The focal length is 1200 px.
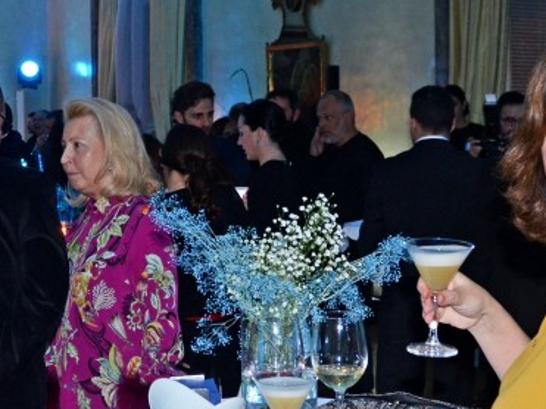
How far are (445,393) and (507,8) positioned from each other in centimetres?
347

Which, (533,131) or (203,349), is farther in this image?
(203,349)

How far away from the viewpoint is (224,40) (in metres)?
11.5

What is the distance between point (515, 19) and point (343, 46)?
172 centimetres

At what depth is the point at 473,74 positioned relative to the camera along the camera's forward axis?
29.3 ft

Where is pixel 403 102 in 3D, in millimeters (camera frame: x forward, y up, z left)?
(9561, 798, -1004)

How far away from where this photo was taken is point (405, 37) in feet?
31.4

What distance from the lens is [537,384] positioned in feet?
5.26

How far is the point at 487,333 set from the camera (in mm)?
2036

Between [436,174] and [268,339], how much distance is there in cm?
259

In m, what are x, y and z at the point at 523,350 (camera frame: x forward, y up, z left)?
(1.84, -0.22, -0.37)

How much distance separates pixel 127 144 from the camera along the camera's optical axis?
10.6 feet

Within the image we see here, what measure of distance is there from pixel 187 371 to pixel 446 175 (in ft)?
5.43

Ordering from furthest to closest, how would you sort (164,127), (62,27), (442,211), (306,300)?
1. (62,27)
2. (164,127)
3. (442,211)
4. (306,300)

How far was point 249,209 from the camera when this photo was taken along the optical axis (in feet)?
16.2

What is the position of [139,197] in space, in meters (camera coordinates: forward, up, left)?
(3.17, 0.02, 0.36)

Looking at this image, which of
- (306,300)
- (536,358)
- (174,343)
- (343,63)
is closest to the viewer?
(536,358)

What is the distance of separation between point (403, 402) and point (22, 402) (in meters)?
0.89

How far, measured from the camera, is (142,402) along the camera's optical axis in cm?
310

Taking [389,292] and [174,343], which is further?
[389,292]

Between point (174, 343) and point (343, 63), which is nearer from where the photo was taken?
point (174, 343)

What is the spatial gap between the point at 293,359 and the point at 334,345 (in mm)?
111

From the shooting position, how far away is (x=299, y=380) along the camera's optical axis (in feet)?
7.55
